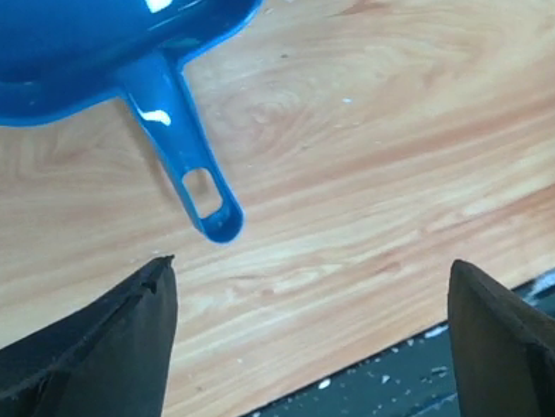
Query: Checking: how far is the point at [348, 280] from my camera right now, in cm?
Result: 32.2 cm
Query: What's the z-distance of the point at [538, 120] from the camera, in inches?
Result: 13.0 in
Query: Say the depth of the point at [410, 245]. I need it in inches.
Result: 13.0 in
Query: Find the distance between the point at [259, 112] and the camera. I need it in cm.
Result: 25.7 cm
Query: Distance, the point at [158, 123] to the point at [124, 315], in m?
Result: 0.125 m
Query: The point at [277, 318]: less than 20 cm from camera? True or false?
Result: False
